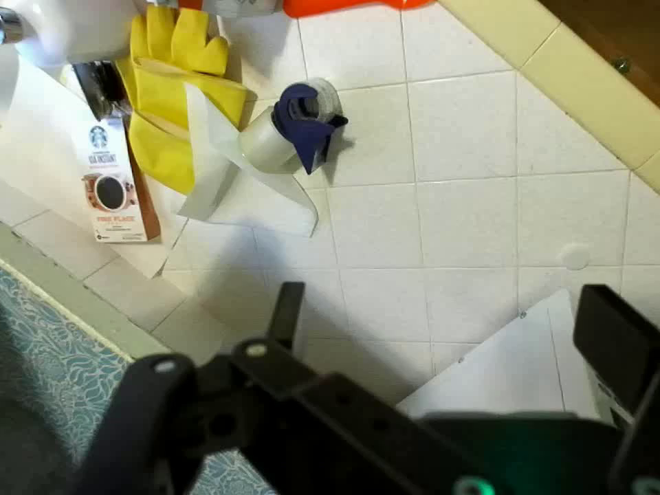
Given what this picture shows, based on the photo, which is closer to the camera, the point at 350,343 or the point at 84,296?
the point at 84,296

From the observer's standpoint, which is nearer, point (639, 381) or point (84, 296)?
point (639, 381)

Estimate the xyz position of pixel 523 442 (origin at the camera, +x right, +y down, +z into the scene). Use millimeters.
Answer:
(34, 35, 88)

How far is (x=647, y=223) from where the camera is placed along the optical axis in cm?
51.3

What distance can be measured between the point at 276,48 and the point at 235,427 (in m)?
0.503

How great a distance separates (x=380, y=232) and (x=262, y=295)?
0.196 meters

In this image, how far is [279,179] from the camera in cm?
58.1

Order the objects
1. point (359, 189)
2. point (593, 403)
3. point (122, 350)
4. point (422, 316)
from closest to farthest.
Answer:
point (122, 350), point (593, 403), point (359, 189), point (422, 316)

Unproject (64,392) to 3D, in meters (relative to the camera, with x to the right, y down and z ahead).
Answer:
(-0.159, 0.087, 0.309)

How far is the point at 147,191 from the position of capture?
0.665 meters

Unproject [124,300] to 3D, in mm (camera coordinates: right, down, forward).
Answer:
(-268, 69, 668)

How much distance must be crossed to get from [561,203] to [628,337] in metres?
0.440

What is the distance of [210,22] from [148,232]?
0.280 meters

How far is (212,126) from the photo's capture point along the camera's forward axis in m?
0.540

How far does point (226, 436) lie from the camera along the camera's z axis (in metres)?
0.116

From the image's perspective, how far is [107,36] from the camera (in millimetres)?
528

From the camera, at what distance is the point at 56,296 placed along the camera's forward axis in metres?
0.281

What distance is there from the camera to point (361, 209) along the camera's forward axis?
1.963 ft

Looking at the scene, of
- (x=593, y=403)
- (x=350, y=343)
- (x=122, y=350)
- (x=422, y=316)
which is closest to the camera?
(x=122, y=350)

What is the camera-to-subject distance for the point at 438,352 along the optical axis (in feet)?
2.143

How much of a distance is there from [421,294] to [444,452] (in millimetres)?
558

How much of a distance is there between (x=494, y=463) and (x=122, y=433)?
6.4 centimetres
